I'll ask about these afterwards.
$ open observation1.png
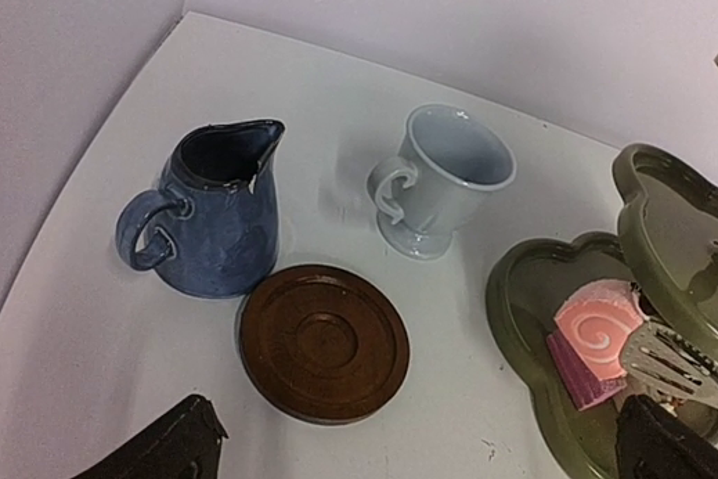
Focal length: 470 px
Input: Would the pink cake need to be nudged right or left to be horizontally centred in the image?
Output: Left
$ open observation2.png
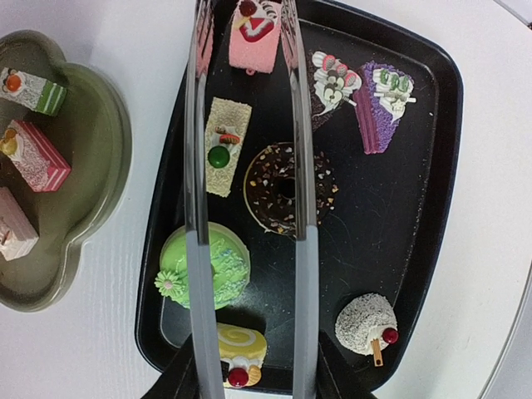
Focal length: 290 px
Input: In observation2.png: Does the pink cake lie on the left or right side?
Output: Left
